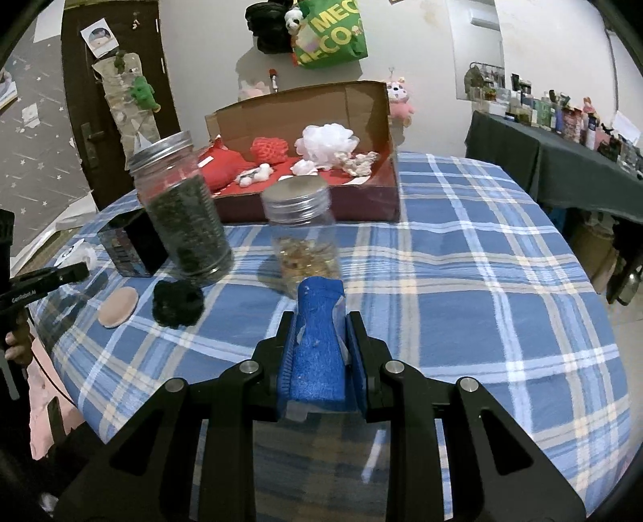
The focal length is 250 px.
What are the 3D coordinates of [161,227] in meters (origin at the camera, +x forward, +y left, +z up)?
(0.163, 0.121, 0.022)

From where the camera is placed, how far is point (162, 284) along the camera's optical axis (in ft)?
0.545

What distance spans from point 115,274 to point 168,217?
17.7 centimetres

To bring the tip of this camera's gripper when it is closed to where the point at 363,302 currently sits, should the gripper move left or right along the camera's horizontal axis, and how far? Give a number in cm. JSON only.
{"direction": "right", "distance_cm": 2.8}

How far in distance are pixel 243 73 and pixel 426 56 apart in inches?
38.95

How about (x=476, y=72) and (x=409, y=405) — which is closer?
(x=409, y=405)

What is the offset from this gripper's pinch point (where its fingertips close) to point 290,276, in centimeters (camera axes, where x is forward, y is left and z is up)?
(3.2, 2.0, 2.4)

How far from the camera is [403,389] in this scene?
64 mm

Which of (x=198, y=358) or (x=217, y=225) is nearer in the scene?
(x=198, y=358)

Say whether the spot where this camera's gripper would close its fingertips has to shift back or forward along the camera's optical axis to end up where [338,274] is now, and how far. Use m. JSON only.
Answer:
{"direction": "forward", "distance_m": 0.043}

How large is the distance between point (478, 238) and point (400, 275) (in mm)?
92

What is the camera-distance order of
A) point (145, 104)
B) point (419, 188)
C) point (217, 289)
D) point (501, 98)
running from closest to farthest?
point (217, 289), point (419, 188), point (501, 98), point (145, 104)

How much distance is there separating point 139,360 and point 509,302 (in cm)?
27.1

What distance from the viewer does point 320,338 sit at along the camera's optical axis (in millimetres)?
100

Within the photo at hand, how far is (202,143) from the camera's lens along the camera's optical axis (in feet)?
4.747

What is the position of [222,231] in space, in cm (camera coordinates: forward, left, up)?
(20.6, 8.5, 2.2)

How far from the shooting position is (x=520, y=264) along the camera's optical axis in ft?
0.520

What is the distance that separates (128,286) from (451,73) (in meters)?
1.416

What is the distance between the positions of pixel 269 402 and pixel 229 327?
108 millimetres

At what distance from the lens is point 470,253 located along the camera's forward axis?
0.589ft

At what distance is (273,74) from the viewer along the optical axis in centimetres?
105.5

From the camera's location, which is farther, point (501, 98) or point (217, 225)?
point (501, 98)

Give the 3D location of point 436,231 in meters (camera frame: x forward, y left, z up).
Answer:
(0.212, -0.108, 0.023)

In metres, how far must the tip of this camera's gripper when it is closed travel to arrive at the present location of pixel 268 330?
0.045

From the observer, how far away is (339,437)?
95 mm

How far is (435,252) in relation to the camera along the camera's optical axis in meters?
0.190

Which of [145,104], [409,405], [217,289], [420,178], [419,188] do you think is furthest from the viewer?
[145,104]
